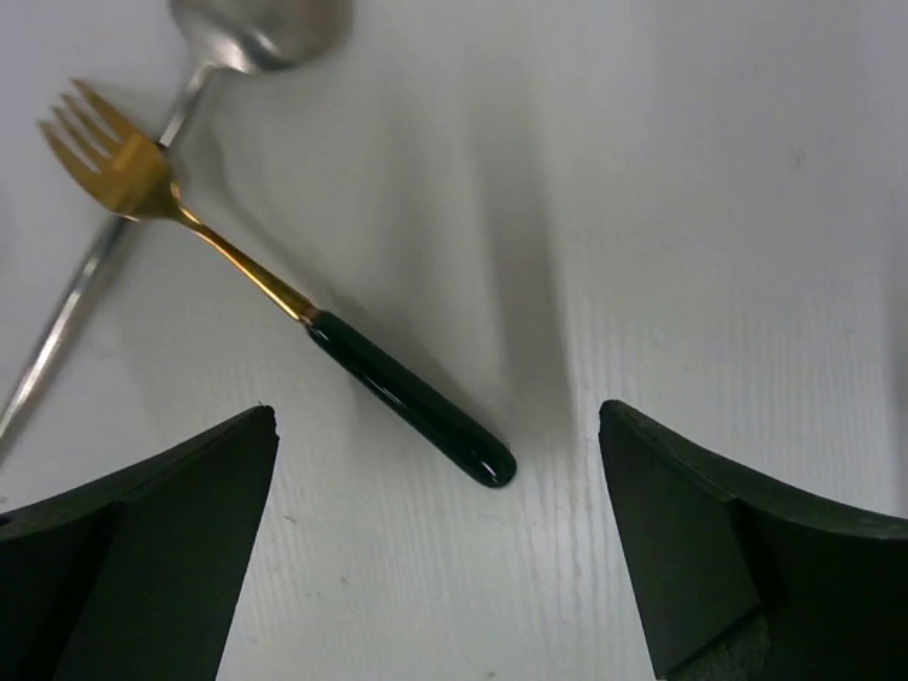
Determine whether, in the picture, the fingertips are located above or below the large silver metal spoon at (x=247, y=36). The fingertips appear below the large silver metal spoon at (x=247, y=36) in the picture.
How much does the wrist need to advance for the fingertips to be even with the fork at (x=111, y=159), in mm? Roughly 73mm ahead of the tips.
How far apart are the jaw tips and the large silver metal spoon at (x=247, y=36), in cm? roughly 13.1cm
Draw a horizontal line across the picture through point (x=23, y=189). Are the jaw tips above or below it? In the picture, the jaw tips are below point (x=23, y=189).
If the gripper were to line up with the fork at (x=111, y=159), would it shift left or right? I'd say left.
